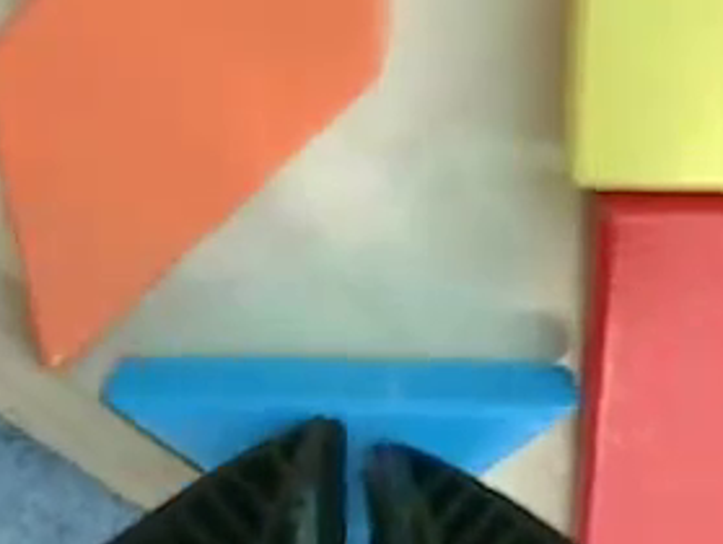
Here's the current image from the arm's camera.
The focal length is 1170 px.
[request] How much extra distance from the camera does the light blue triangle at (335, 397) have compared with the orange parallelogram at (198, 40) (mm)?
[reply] 21
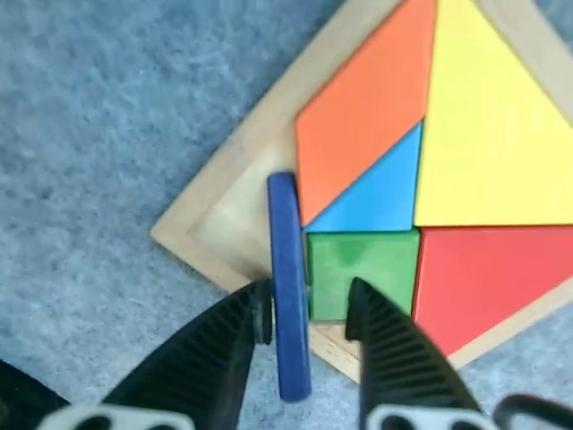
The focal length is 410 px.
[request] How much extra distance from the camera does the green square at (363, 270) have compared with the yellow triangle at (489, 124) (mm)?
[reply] 23
